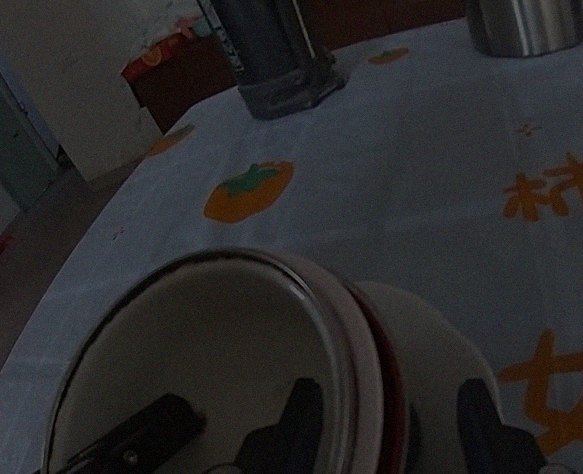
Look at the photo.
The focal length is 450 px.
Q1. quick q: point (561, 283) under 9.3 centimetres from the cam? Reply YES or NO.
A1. NO

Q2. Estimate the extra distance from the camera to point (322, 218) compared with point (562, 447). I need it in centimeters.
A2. 18.2 centimetres

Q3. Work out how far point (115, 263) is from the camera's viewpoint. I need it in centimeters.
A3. 43.0 centimetres

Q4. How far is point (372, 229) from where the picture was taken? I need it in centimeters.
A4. 27.4 centimetres

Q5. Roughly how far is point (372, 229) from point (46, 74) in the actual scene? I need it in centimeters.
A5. 402.9 centimetres

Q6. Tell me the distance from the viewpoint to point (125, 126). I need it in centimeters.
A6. 342.6 centimetres

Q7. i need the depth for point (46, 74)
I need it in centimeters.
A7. 332.1 centimetres

